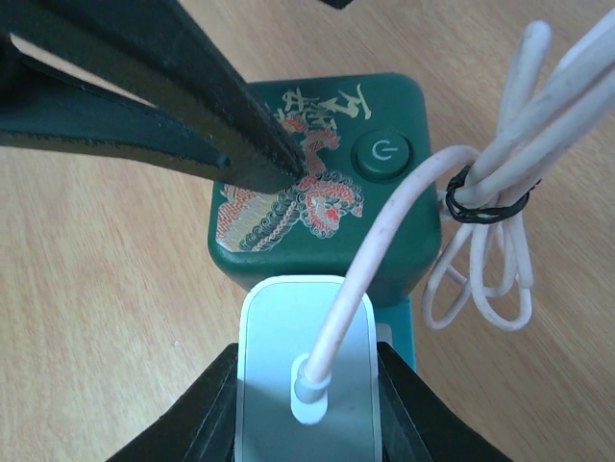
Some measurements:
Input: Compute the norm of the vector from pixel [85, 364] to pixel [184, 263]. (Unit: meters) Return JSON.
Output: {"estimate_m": 0.068}
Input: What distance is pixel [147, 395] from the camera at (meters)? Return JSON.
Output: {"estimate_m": 0.173}
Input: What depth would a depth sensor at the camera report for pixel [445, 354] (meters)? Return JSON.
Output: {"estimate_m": 0.156}
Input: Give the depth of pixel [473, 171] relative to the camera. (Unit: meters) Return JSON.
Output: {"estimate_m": 0.078}
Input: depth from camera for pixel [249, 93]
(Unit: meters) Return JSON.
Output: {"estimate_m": 0.067}
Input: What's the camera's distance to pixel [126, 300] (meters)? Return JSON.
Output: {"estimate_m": 0.190}
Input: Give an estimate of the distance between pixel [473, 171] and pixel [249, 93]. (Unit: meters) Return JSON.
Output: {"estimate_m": 0.048}
